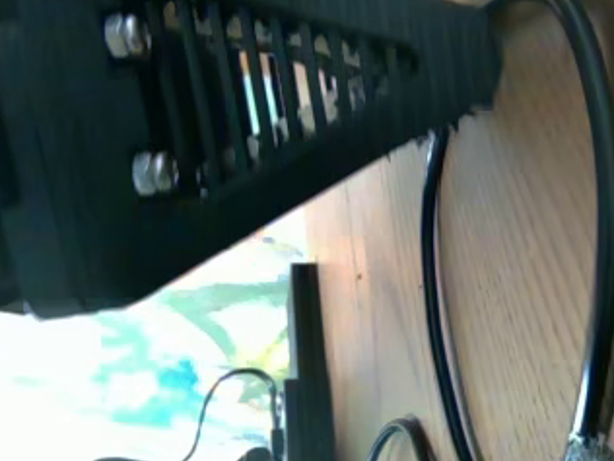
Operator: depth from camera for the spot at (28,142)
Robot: About 3.9 in from the camera.
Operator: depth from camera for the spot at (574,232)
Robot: About 4.2 in from the camera.
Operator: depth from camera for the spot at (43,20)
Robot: About 3.9 in from the camera.
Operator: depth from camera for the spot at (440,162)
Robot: About 7.2 in from the camera.
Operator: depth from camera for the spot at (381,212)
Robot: About 10.5 in from the camera.
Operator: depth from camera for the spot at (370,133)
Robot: About 4.4 in from the camera.
